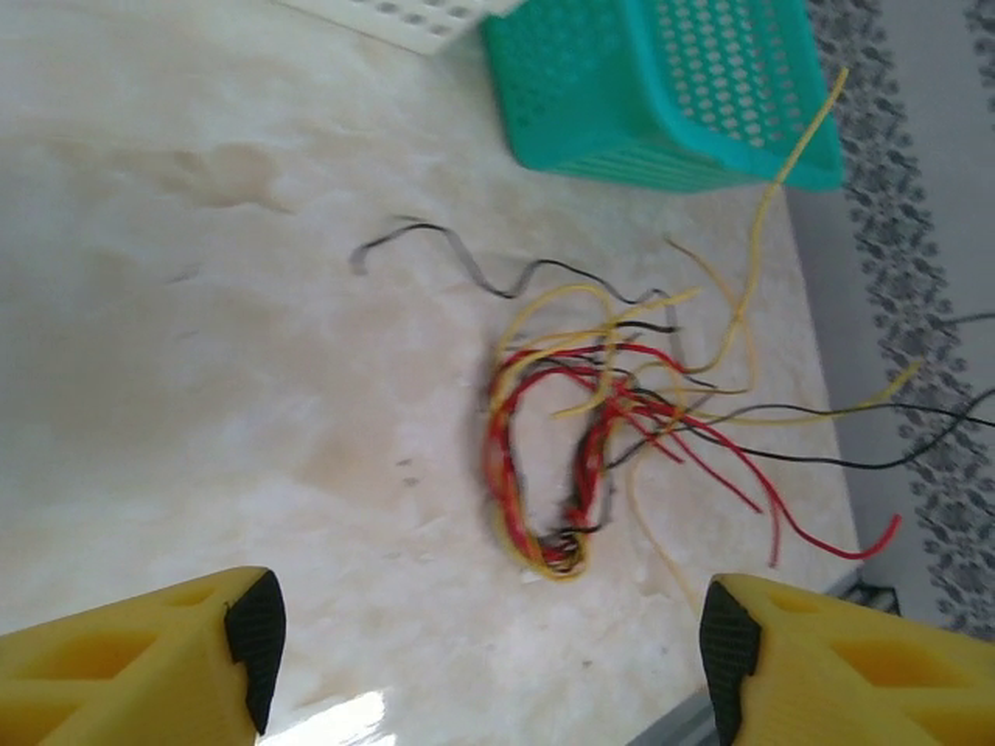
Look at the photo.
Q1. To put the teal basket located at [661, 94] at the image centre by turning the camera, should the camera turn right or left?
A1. Right

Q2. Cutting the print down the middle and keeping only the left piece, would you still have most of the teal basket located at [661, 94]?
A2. No

